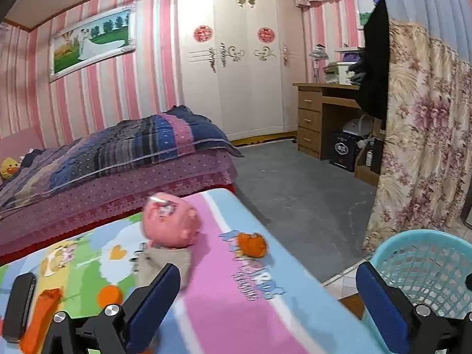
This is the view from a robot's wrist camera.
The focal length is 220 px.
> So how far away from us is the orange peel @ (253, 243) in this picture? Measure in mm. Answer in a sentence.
The orange peel @ (253, 243) appears at a camera distance of 274 millimeters.
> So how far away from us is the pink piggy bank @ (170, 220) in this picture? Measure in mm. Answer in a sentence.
The pink piggy bank @ (170, 220) appears at a camera distance of 274 millimeters.
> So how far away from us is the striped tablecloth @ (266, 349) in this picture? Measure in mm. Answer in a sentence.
The striped tablecloth @ (266, 349) appears at a camera distance of 176 millimeters.
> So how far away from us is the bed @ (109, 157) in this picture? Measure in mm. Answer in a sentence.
The bed @ (109, 157) appears at a camera distance of 816 millimeters.
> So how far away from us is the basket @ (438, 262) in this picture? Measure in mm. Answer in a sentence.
The basket @ (438, 262) appears at a camera distance of 281 millimeters.
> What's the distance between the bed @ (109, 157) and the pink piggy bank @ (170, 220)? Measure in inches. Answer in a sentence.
Taking depth into account, the bed @ (109, 157) and the pink piggy bank @ (170, 220) are 33.9 inches apart.
